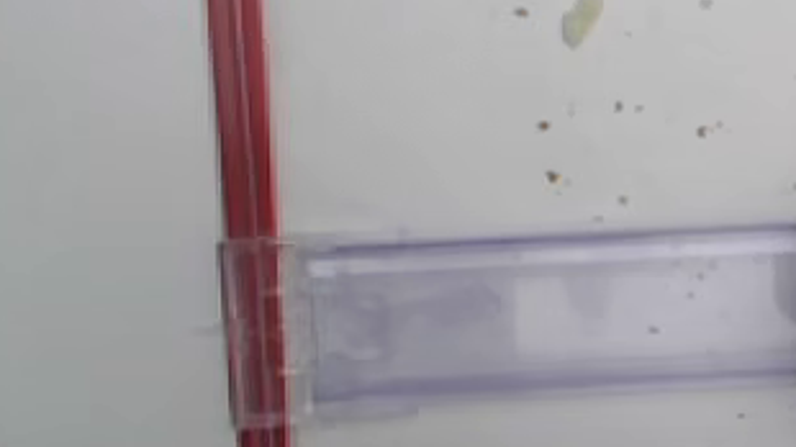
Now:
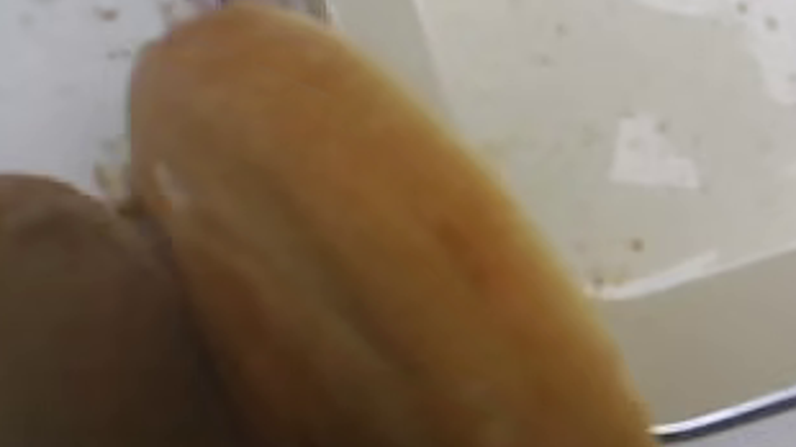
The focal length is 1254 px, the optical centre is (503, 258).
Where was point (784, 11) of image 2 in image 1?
out of view
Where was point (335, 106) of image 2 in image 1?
out of view
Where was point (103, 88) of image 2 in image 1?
out of view
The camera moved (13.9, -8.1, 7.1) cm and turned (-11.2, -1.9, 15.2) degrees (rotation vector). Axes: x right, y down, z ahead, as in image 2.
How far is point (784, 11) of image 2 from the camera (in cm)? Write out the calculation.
Match in image 1: out of view, so can't triangulate
Depth by eye ≈ 17.0 cm
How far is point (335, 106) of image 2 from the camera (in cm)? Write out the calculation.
Match in image 1: out of view, so can't triangulate
Depth by eye ≈ 10.3 cm
